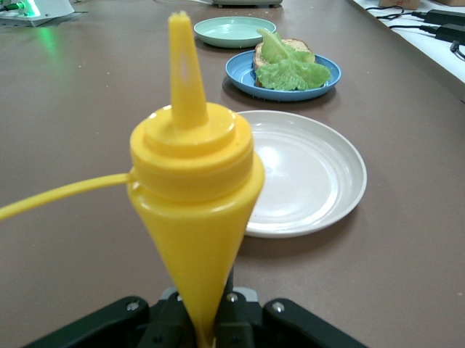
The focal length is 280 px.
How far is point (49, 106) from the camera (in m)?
0.430
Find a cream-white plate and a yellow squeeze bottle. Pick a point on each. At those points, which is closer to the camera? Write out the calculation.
Cream-white plate: pixel (315, 181), depth ~ 30.1 cm
Yellow squeeze bottle: pixel (197, 173), depth ~ 7.4 cm
Compare the depths: 7.4 < 30.1
Closer: yellow squeeze bottle
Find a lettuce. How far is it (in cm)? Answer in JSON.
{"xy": [293, 69], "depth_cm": 44.1}
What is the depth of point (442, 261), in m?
0.238
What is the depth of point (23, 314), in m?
0.204
